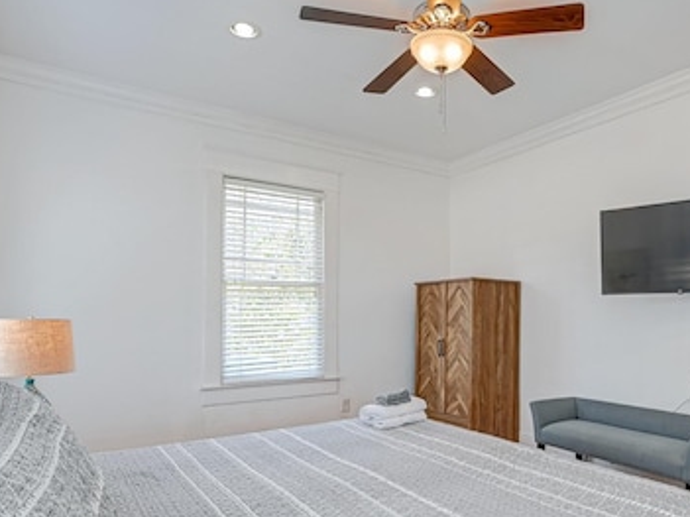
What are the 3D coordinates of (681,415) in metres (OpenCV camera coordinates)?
(2.14, 1.00, 2.93)

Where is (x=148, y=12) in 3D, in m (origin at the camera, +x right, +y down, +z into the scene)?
(-0.96, -1.24, 3.01)

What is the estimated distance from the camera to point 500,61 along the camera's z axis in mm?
3142

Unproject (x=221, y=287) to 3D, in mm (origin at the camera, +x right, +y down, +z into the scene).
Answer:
(-876, 242, 4126)

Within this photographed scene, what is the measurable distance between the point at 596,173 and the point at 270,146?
2558mm

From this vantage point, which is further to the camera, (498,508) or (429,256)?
(429,256)

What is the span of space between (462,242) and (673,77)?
2.34m

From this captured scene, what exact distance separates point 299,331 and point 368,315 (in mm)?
645

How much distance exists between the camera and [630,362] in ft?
11.0

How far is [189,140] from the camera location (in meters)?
4.14

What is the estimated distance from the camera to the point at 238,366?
4163 mm

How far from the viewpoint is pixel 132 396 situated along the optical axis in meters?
3.79

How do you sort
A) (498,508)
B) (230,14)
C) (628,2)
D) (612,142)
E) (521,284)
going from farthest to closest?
(521,284) → (612,142) → (230,14) → (628,2) → (498,508)

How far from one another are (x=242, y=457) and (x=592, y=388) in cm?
263

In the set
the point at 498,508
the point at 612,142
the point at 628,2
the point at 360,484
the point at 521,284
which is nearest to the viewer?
the point at 498,508

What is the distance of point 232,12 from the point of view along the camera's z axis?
9.63 feet

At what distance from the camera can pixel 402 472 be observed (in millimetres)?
1945

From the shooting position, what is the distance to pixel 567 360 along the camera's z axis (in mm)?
3842

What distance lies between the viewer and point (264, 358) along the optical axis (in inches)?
168

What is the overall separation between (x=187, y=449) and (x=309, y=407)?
1961mm

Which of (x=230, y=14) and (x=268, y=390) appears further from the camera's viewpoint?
(x=268, y=390)

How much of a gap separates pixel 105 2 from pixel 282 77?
1022mm

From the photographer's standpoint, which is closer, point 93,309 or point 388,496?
point 388,496
